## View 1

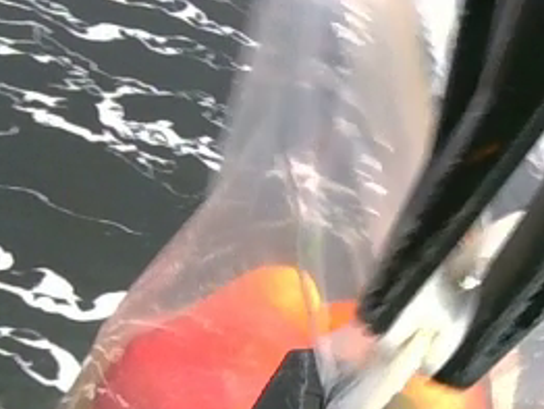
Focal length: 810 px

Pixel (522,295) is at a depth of 11 centimeters.
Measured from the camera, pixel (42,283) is 38 centimeters away.
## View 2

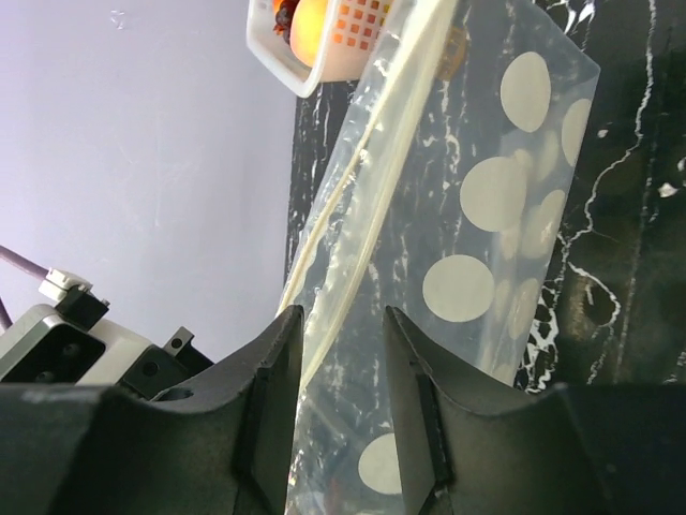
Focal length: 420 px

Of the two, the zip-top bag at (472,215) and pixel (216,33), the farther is pixel (216,33).
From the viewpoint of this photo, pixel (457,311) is 18 centimeters away.
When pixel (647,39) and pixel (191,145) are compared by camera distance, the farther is pixel (191,145).
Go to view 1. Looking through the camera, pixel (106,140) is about 47 centimeters away.
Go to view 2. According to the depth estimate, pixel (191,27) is 67 centimeters from the camera.
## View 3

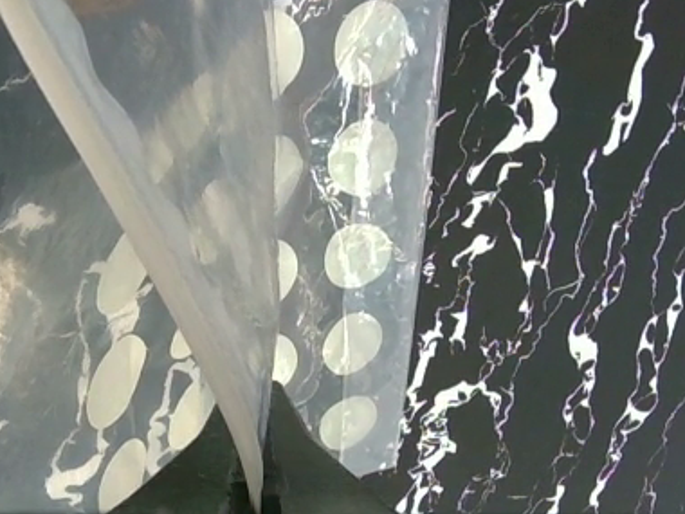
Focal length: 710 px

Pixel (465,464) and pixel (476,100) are 19 centimeters apart.
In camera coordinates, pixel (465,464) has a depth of 37 centimeters.
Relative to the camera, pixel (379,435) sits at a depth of 34 centimeters.
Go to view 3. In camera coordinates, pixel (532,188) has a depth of 33 centimeters.
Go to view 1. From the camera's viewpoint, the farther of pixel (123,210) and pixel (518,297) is pixel (123,210).
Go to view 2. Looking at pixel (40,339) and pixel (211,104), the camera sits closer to pixel (40,339).
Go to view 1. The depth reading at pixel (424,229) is 11 centimeters.
